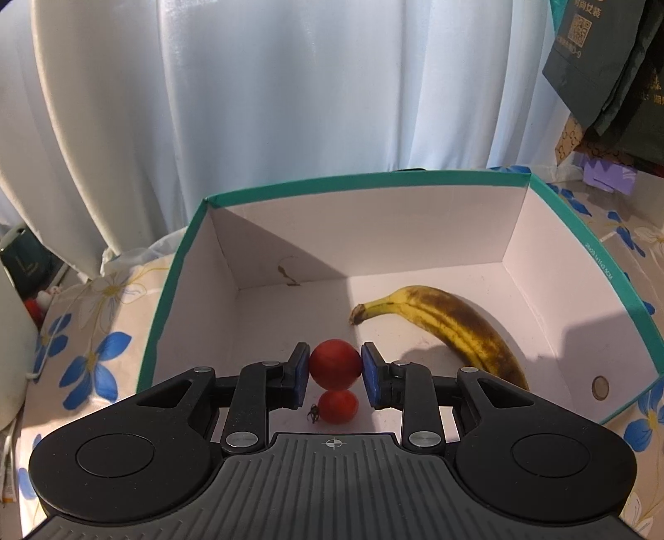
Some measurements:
Taking the red cherry tomato near column 335, row 364 as the reference, how far behind it is point column 317, row 333 in depth? Reply in plain English.
Estimated 13 centimetres.

what is distance of the teal box near column 598, row 266 to the camera
Reply in plain English.
Roughly 16 centimetres.

How far is point column 207, row 88 from the teal box near column 598, row 266? Reply in plain English.
About 42 centimetres, straight-line.

What's the camera depth reading for point column 207, row 88? Reply in plain English.
I'd estimate 29 centimetres.

Could you figure out which of point column 467, row 143 and point column 265, row 272 is farther away? Reply in plain English.
My answer is point column 467, row 143.

Tell me how far it is between the red cherry tomato near column 335, row 364 and point column 226, row 303. Reply in plain English.
Roughly 16 centimetres in a straight line.

